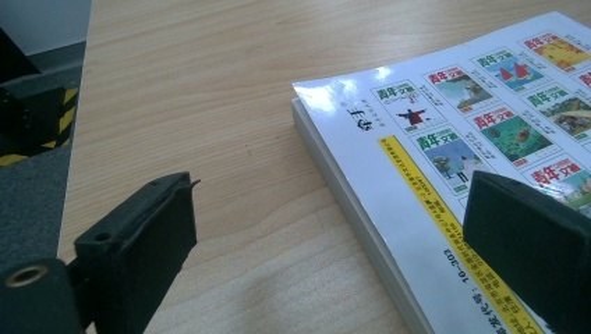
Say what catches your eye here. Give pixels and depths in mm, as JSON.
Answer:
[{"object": "magazine", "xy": [474, 118], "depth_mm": 148}]

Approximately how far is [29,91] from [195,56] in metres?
1.507

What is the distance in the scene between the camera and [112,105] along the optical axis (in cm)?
21.0

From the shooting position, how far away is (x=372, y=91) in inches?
6.34

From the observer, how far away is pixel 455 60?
0.174 metres

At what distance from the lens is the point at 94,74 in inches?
9.21

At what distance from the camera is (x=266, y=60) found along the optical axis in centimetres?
22.0

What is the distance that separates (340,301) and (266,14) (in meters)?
0.233

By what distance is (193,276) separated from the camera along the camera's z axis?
136mm

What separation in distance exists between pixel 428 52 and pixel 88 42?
0.919 ft

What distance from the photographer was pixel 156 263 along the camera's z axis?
7.1 cm

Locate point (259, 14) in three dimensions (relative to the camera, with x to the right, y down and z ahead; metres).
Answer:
(-0.031, -0.131, 0.259)

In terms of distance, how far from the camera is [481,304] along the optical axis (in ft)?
0.331

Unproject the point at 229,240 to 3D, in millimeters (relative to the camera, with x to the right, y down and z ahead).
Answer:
(-32, 35, 144)

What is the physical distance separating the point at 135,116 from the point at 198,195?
0.276ft

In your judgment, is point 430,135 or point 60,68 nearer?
point 430,135

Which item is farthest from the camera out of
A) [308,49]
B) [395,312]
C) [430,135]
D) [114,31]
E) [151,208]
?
[114,31]

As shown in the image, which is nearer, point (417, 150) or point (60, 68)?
point (417, 150)
